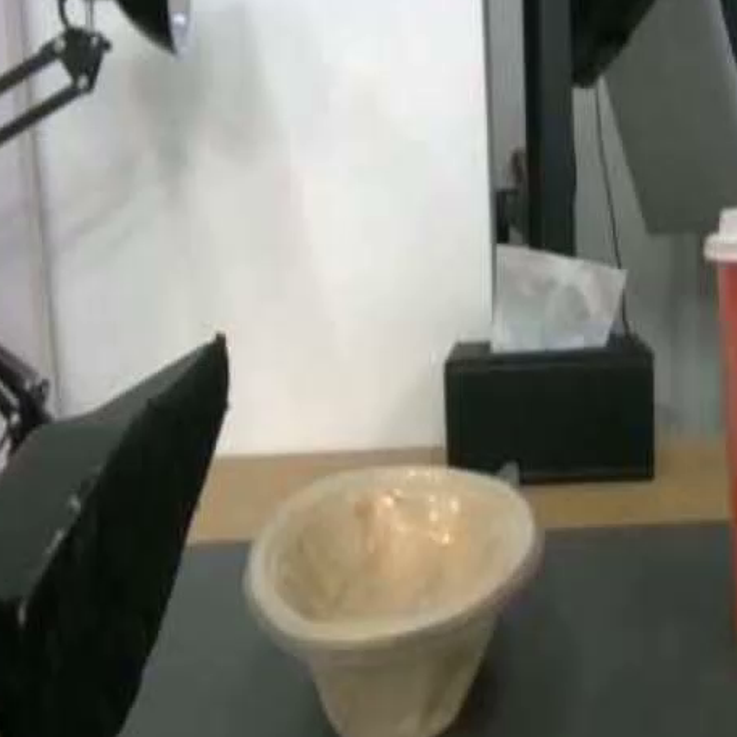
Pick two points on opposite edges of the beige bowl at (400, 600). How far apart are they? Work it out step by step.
Physical size ≈ 13.1 cm
Edges: (265, 528), (486, 646)
Size in pixels = √((486 − 265)² + (646 − 528)²) = 251 px
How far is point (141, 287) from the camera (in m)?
0.917
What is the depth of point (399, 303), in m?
0.897
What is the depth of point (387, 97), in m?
0.876
